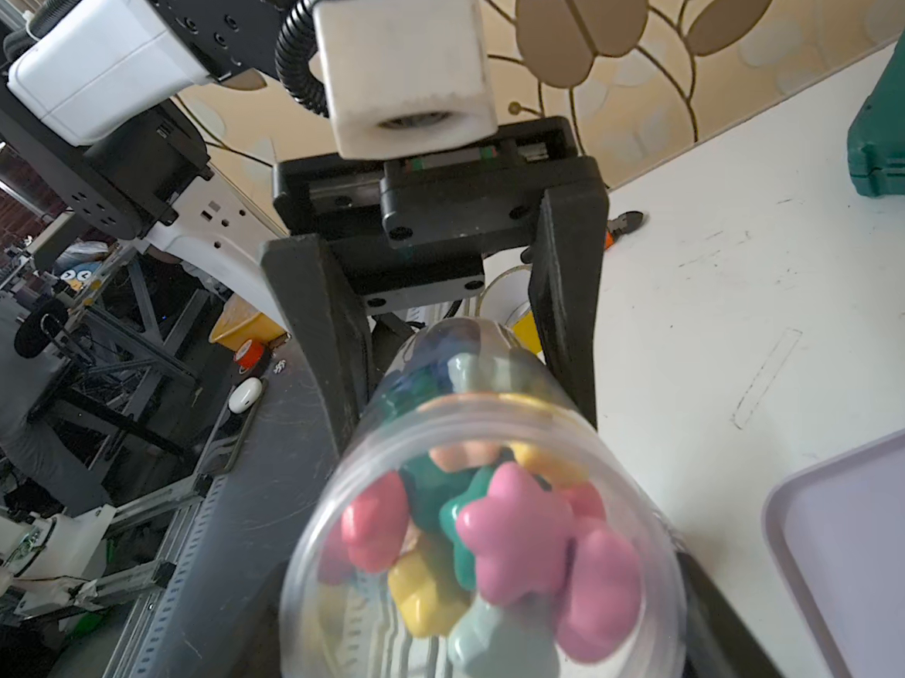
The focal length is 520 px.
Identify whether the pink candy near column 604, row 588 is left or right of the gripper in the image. Right
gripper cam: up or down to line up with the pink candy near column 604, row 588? Up
